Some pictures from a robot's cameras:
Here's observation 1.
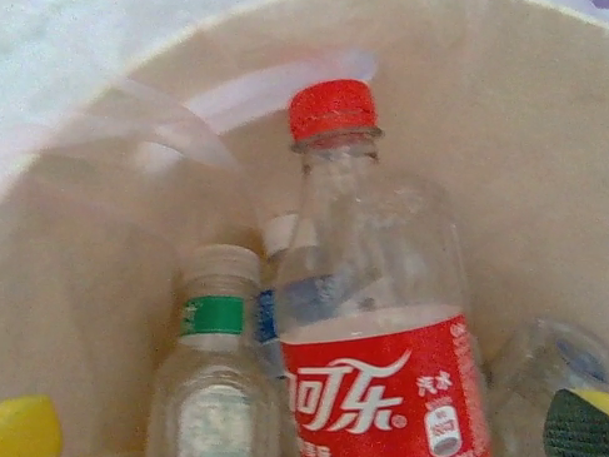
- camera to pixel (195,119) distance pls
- It's 5.3 inches away.
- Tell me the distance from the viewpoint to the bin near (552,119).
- Close to 6.8 inches.
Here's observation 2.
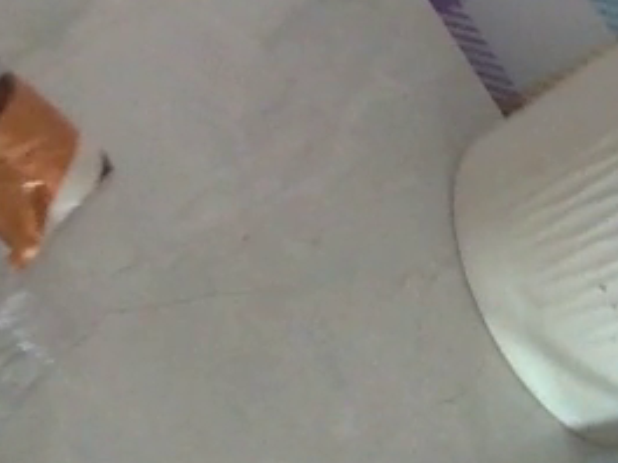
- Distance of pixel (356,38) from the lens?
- Roughly 23.8 inches.
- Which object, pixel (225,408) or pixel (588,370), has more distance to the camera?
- Farther: pixel (588,370)
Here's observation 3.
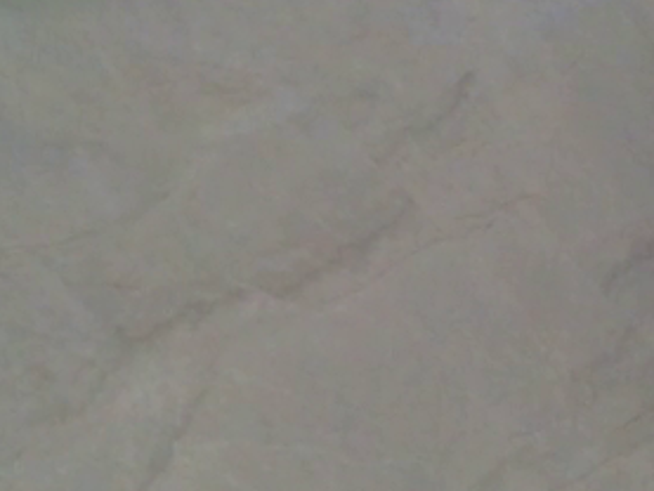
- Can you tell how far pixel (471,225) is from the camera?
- Its depth is about 16.6 inches.
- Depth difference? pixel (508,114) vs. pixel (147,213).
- 5.3 inches.
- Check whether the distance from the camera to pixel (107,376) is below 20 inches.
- yes
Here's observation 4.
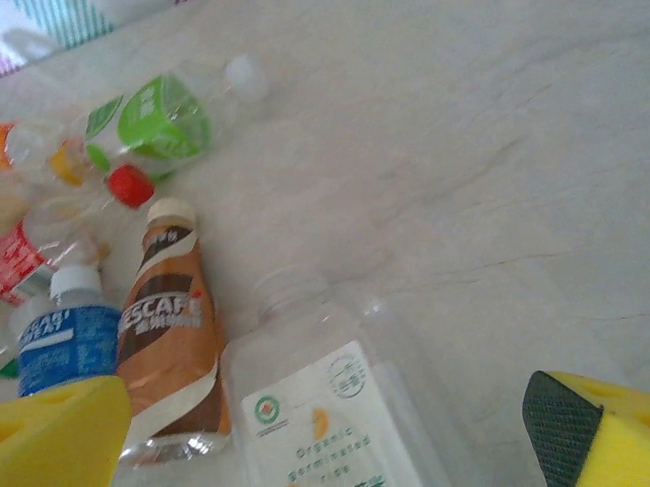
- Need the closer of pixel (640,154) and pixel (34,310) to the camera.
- Pixel (640,154) is closer.
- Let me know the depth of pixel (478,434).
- About 7.2 inches from the camera.
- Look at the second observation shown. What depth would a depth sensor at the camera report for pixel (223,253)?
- Approximately 17.6 inches.
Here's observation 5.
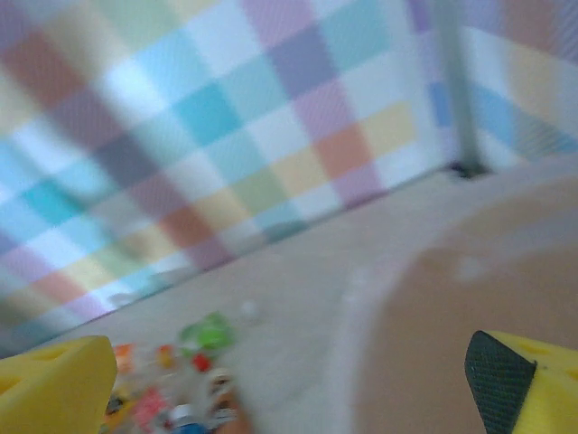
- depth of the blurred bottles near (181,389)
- It's 22.9 inches away.
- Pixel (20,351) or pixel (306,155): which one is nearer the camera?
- Pixel (306,155) is the nearer one.
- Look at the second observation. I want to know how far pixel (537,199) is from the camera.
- It's about 19.9 inches away.
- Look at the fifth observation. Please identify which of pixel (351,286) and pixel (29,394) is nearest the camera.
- Pixel (29,394), it seems.
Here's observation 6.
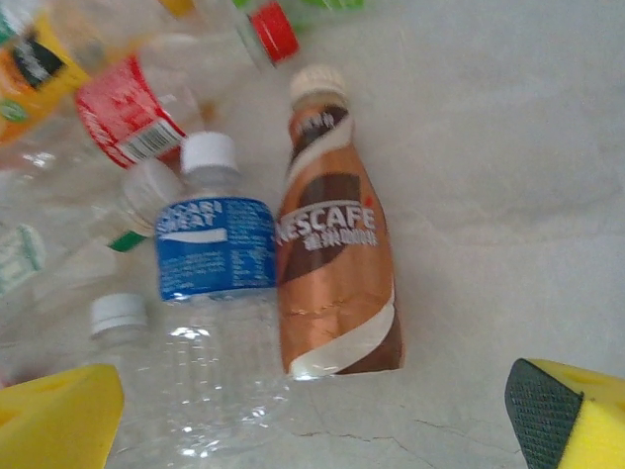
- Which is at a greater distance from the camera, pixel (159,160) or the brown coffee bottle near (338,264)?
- Probably pixel (159,160).
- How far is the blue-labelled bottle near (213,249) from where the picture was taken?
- Approximately 7.2 inches.
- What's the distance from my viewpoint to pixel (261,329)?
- Estimated at 9.2 inches.
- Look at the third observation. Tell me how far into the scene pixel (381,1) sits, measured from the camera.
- Its depth is about 17.9 inches.
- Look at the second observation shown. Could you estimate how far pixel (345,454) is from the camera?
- That's 17.8 inches.
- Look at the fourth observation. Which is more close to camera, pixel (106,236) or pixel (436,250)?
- Pixel (436,250) is closer to the camera.
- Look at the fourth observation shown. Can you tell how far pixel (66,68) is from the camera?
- Close to 18.7 inches.
